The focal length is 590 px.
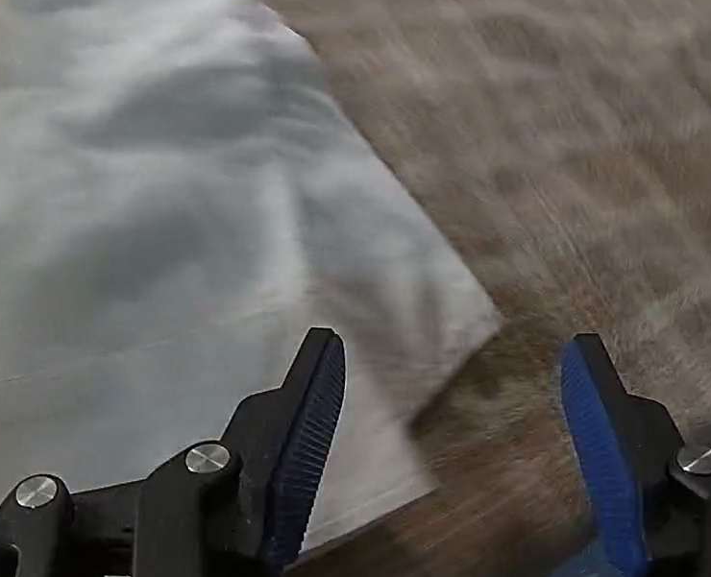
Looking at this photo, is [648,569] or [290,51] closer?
[648,569]

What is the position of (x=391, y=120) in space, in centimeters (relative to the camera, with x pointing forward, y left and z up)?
(20.8, -1.2, 6.1)

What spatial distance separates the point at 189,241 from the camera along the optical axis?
163 mm

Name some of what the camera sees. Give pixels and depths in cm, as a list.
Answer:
- checked blanket (544, 52): 25.6 cm

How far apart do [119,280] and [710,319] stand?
21.3 centimetres

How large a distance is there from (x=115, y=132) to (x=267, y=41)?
0.07 m

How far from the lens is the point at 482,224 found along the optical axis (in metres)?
0.20

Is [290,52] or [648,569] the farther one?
[290,52]

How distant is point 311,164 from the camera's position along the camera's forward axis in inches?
7.32

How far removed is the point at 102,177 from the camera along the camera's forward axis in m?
0.16

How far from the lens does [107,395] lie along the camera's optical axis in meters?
0.14

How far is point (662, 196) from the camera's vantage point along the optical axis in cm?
23.4

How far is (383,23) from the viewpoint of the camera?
23.2cm

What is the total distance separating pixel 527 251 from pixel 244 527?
15.4 cm

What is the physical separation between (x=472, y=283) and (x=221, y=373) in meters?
0.08

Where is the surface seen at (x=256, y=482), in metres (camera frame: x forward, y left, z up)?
(0.075, 0.014, -0.026)

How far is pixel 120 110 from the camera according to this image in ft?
0.57
